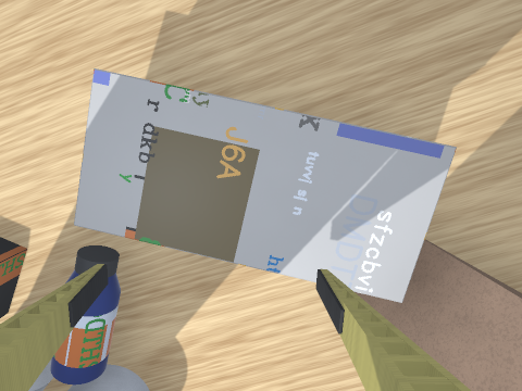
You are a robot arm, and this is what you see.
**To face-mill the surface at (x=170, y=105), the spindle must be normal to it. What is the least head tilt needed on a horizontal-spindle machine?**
90 deg

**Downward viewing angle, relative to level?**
80 deg

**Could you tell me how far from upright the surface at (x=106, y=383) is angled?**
6 deg

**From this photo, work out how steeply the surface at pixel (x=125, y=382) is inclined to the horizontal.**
83 deg

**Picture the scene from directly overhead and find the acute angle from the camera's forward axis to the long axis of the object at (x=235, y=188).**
72 deg

